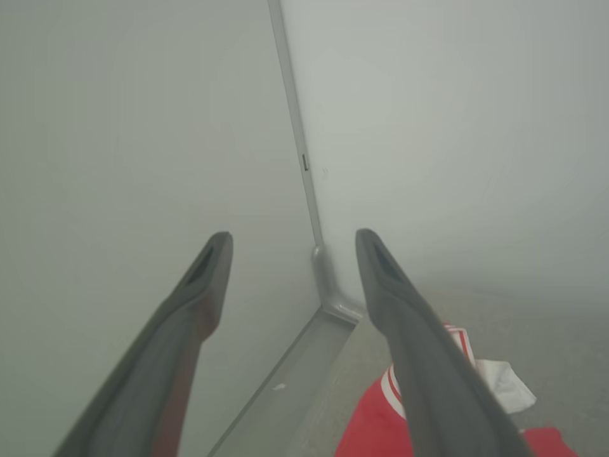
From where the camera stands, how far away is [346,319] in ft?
2.447

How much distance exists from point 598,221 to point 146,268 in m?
0.621

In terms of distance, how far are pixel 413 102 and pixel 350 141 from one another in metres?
0.133

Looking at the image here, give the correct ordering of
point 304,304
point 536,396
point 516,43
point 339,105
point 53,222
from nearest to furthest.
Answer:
point 536,396, point 53,222, point 516,43, point 339,105, point 304,304

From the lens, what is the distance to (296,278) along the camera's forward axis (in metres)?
0.676

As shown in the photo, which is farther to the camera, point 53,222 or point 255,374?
point 255,374

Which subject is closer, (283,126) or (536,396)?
(536,396)

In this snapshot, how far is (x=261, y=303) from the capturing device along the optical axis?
59.9cm

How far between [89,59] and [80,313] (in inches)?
10.77

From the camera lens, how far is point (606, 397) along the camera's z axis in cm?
25.4

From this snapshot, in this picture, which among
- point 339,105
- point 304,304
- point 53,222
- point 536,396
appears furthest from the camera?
point 304,304

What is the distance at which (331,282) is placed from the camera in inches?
30.46

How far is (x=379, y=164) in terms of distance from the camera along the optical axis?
0.560 m

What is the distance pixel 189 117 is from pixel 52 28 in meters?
0.166

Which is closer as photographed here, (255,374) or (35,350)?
(35,350)

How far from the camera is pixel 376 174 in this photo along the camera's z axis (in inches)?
22.57

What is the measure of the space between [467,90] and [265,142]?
325 mm

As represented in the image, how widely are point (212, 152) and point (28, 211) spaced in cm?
23.2

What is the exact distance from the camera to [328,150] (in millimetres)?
604

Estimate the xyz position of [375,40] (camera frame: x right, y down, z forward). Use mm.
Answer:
(107, -283, 451)

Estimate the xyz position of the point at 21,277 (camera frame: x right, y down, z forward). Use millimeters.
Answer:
(-275, 48, 298)

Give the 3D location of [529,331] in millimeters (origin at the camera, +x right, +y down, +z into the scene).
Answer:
(244, 112, 329)

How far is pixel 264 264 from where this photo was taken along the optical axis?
590 mm
